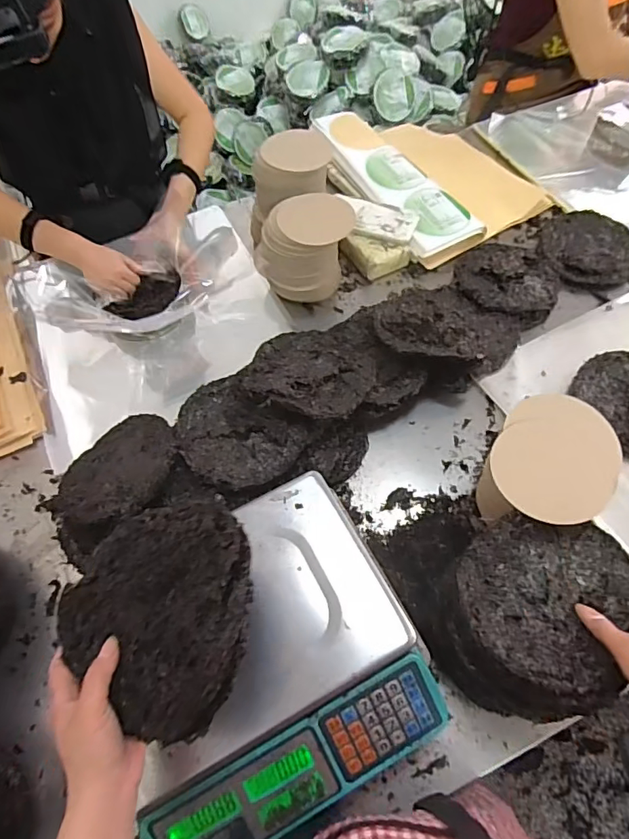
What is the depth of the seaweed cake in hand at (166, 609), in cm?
42.0
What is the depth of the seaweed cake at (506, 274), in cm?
95.6
